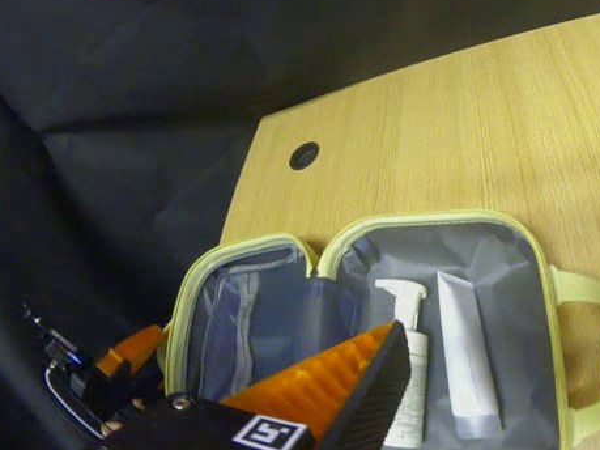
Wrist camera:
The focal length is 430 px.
### Depth estimate for point 488,152, please.
It's roughly 43.3 centimeters from the lens.

### Please compare point 221,387 and point 191,234 and say which is nearer to the camera.
Point 221,387 sits closer.

### what is distance of point 332,436 to the camera
Estimated at 9.4 centimeters.

### Using depth, how far is point 332,436 from point 221,387?
Close to 40.0 centimeters.

### Point 156,246 — depth?
That's 97.3 centimeters.

### What's the depth to point 498,414?
Maybe 26.6 centimeters.

### Depth to point 276,425, please.
Somewhere near 9.3 centimeters.

### Please determine how far apart point 156,246 and point 276,425 are.
roughly 94.5 centimeters

